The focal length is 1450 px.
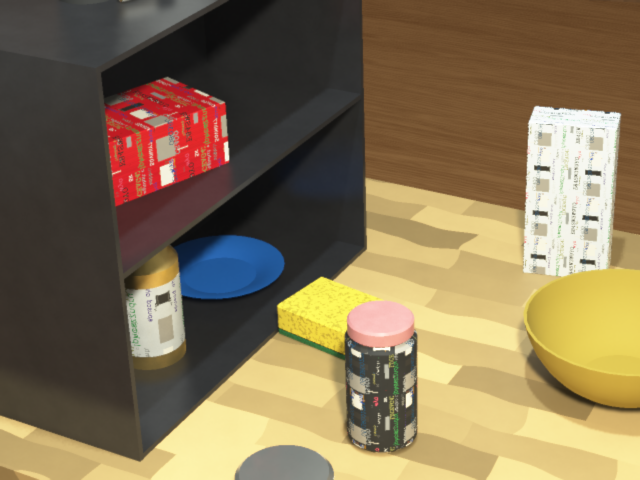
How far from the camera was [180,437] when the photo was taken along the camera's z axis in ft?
4.388

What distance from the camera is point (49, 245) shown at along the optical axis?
1.242 metres

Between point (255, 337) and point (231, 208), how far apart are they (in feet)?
0.902

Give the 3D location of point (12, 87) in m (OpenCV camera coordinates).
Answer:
(-0.251, -0.124, 1.181)

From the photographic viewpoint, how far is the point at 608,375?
50.56 inches

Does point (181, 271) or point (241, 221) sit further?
point (241, 221)

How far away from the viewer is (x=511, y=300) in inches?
60.44

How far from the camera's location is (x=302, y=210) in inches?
65.35

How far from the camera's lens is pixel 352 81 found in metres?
1.549

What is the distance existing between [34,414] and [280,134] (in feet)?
1.212

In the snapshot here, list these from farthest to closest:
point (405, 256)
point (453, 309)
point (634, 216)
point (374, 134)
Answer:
point (374, 134), point (634, 216), point (405, 256), point (453, 309)

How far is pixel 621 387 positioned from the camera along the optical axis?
129.1 cm

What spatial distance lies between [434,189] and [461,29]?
1032 mm

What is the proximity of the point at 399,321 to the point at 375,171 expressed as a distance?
2069mm

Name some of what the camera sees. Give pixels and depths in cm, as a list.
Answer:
- box (570, 190): 152.5 cm
- jar (381, 376): 126.0 cm

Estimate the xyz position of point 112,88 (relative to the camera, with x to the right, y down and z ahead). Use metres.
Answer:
(-0.213, -0.155, 1.486)

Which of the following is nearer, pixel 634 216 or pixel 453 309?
pixel 453 309

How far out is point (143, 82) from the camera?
1.533 meters
